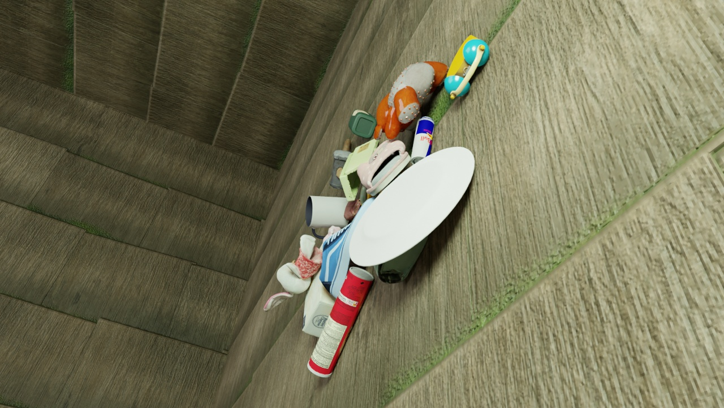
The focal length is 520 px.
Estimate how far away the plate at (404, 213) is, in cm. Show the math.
Opposite edges: (355, 263), (468, 149)
Physical span across the view ~ 24.5 cm
Span in the image = sqrt((468 - 355)**2 + (263 - 149)**2) = 161 px
Distance from the camera = focal length * physical span / span in the image = 520 * 24.5 / 161 = 79.1 cm
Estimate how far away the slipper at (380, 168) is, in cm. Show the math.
Opposite edges: (362, 185), (404, 144)
Physical span across the view ~ 11.6 cm
Span in the image = sqrt((404 - 362)**2 + (185 - 144)**2) = 59 px
Distance from the camera = focal length * physical span / span in the image = 520 * 11.6 / 59 = 102.2 cm
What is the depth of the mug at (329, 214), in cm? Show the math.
Opposite edges: (305, 221), (348, 221)
Physical span across the view ~ 10.9 cm
Span in the image = 348 - 305 = 43 px
Distance from the camera = focal length * physical span / span in the image = 520 * 10.9 / 43 = 131.8 cm
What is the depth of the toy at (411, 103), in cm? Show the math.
Opposite edges: (434, 61), (376, 139)
Physical span across the view ~ 18.7 cm
Span in the image = sqrt((434 - 376)**2 + (139 - 61)**2) = 97 px
Distance from the camera = focal length * physical span / span in the image = 520 * 18.7 / 97 = 100.2 cm
